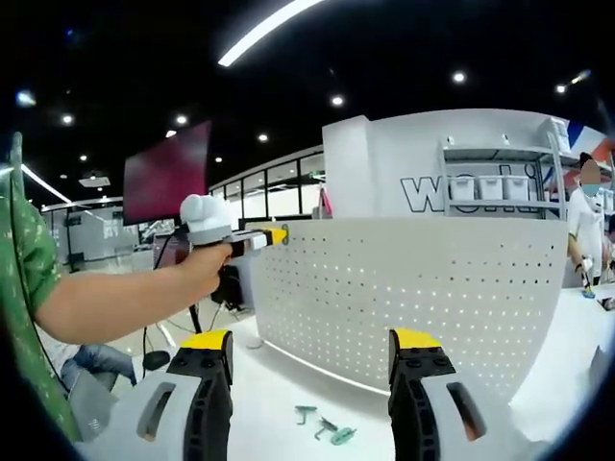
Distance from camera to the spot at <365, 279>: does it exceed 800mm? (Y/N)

N

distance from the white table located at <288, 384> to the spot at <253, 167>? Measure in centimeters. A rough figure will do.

538cm

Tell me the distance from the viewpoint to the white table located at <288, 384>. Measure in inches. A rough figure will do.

15in

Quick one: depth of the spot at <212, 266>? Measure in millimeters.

272mm

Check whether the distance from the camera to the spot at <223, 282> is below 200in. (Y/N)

Y

